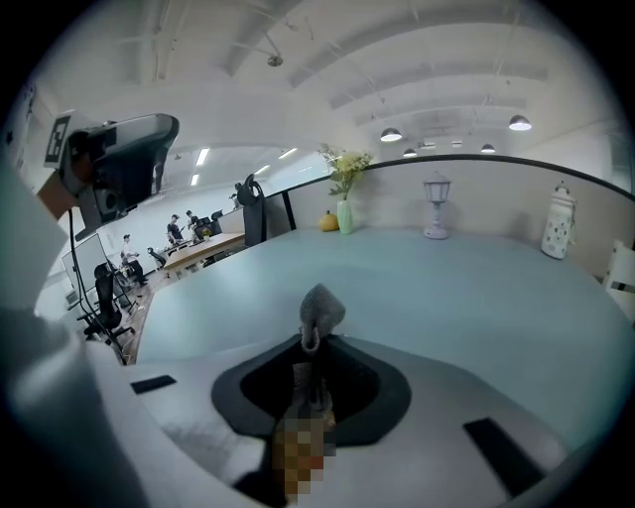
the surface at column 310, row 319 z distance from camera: 97mm
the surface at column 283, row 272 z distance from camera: 380mm
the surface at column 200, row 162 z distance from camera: 2872mm
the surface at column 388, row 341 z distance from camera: 152mm
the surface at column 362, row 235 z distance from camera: 521mm
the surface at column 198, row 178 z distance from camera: 4215mm
